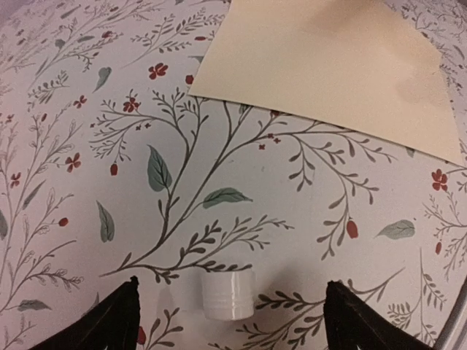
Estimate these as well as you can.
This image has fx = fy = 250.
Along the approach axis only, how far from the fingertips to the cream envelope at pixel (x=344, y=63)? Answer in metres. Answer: 0.134 m
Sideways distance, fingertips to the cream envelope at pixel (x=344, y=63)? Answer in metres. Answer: 0.091 m to the right
